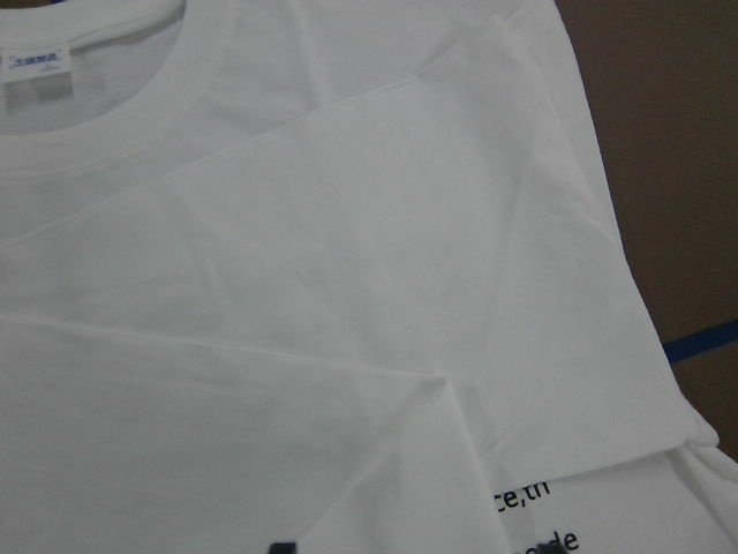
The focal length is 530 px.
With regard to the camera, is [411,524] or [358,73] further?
[358,73]

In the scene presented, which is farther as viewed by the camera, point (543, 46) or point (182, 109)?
point (543, 46)

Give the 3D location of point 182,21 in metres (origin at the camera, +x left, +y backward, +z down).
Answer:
(0.097, -0.276, -0.132)

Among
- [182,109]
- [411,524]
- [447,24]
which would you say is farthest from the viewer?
[447,24]

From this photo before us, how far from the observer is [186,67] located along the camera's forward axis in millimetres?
269

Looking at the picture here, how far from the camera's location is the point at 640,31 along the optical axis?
0.311m

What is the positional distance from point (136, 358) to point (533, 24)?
272 mm

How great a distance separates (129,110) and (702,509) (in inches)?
12.66

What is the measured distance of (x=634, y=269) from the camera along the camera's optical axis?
0.265 m

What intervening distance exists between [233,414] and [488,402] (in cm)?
11.0

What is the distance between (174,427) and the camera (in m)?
0.218

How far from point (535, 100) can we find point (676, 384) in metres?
0.159

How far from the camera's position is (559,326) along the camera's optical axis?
0.821 ft

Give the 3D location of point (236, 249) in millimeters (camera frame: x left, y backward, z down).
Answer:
(61, -244, -12)

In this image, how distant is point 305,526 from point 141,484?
6.7cm

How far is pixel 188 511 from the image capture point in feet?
0.684

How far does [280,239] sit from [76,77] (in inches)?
5.12

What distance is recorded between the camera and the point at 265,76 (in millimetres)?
272

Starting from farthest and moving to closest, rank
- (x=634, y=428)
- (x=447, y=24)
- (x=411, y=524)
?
(x=447, y=24), (x=634, y=428), (x=411, y=524)

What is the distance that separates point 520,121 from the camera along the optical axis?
0.926 ft

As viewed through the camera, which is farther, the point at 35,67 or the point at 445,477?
the point at 35,67

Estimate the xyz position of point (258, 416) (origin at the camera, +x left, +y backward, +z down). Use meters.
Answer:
(0.047, -0.223, 0.059)

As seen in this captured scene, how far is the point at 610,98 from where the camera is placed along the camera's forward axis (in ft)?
0.964
